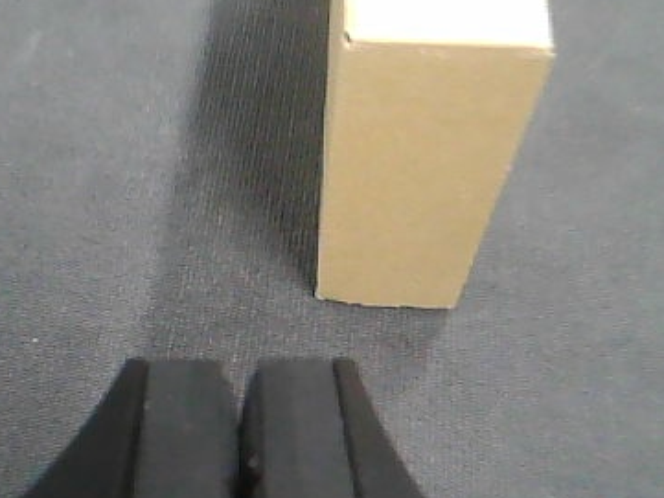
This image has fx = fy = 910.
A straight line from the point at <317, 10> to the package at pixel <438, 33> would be twenty-two centimetres long.
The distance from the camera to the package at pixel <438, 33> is twenty-four centimetres.
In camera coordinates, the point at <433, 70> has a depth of twenty-four centimetres.
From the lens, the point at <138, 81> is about forty centimetres away.
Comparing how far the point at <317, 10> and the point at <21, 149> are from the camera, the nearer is the point at <21, 149>.
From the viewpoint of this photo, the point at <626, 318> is thirty-eight centimetres away.
